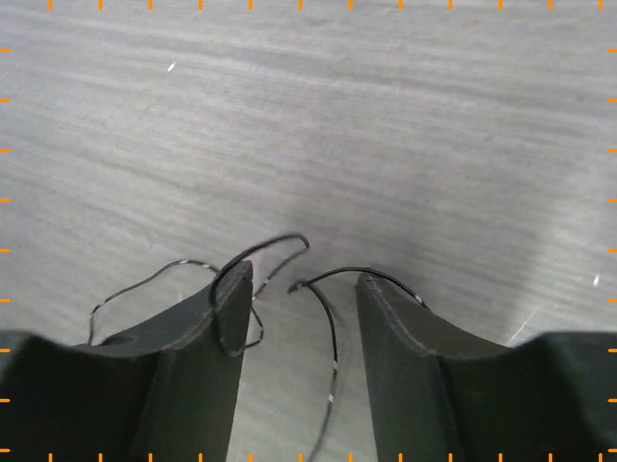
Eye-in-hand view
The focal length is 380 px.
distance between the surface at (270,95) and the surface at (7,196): 18.2 cm
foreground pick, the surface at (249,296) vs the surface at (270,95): the surface at (249,296)
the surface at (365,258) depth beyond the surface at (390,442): 6.2 cm
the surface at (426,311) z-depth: 9.8 cm
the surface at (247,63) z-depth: 17.2 cm
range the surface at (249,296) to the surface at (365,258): 4.8 cm
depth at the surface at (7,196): 22.7 cm
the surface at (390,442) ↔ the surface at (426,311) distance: 3.3 cm
